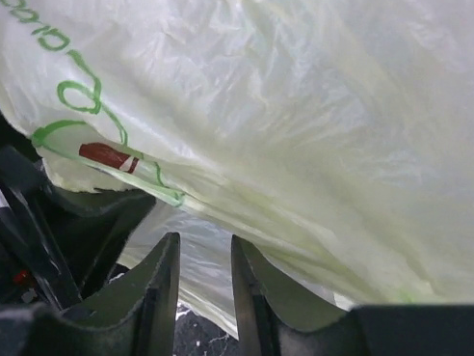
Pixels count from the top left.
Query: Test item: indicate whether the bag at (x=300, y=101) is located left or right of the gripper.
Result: right
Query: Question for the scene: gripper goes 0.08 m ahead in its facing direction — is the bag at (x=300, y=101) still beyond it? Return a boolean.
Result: False
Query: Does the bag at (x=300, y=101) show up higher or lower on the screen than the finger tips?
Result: Higher
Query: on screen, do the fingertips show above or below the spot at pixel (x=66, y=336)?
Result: Above
